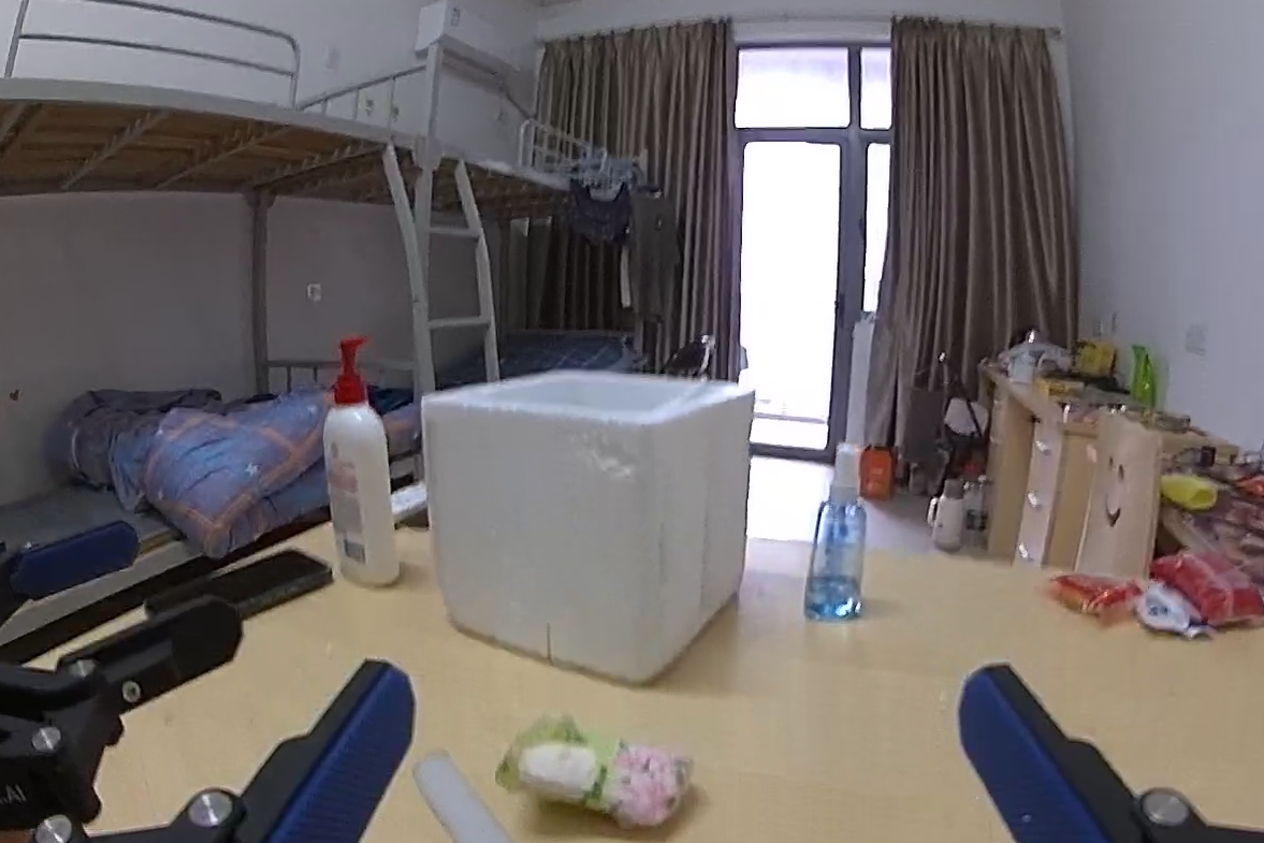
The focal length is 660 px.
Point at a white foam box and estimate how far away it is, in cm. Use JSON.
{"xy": [583, 516], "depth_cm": 36.5}
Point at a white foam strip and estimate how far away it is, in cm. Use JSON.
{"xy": [487, 838], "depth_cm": 24.4}
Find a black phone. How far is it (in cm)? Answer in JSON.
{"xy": [266, 585], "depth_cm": 44.2}
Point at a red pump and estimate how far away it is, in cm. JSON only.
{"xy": [360, 489], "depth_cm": 46.5}
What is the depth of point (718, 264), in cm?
374.5
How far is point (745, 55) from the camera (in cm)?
352.0
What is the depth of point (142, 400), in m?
1.67
